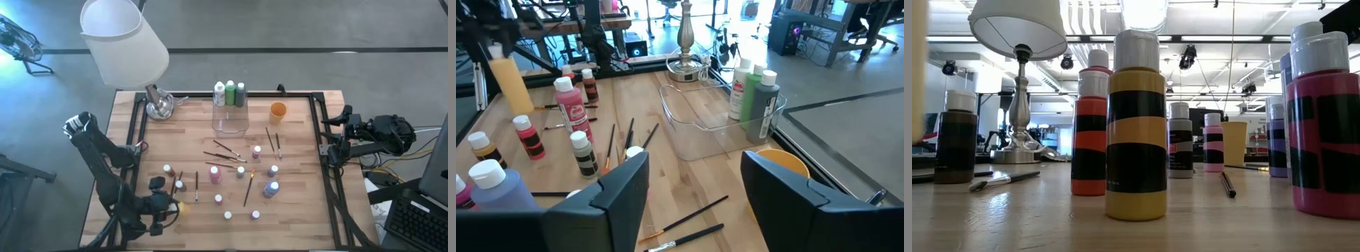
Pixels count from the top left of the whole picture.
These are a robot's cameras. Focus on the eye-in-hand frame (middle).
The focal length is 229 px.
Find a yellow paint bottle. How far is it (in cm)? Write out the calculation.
Location: (509, 82)
Edges: (493, 45), (526, 113)
Apparent size = √((526 − 493)² + (113 − 45)²) = 76 px
Real size ≈ 17.3 cm
Depth = focal length × real size / apparent size = 229 × 17.3 / 76 = 52.1 cm
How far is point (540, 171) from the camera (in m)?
0.467
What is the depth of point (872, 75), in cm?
279.7
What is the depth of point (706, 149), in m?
0.490
